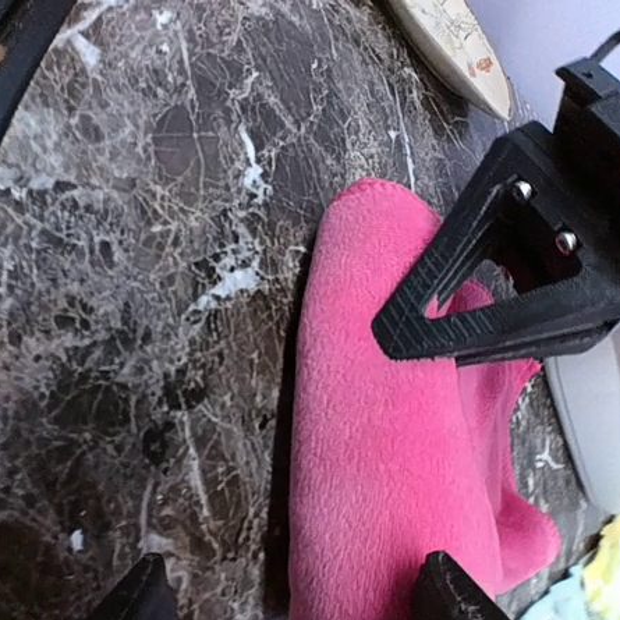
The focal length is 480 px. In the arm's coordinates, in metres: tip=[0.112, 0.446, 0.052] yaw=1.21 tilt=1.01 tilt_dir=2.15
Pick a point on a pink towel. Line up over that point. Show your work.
Pink towel: pixel (404, 470)
Where the gripper would land: (197, 554)
Error right in the image ≈ 0.032 m
Error up in the image ≈ 0.023 m
Image right, in the arm's axes = (cos(yaw), sin(yaw)) = (cos(1.21), sin(1.21)) = (0.353, 0.936)
Image up, in the arm's axes = (-sin(yaw), cos(yaw)) = (-0.936, 0.353)
Move = error right × image right + error up × image up = 0.032 × (0.353, 0.936) + 0.023 × (-0.936, 0.353) = (-0.010, 0.038) m
Goal = tip + move = (0.112, 0.446) + (-0.010, 0.038) = (0.102, 0.484) m
Distance to move = √((-0.010)² + 0.038²) = 0.039 m
Lined up to begin with (within 0.02 m)? 0.039 ≥ 0.02, so no
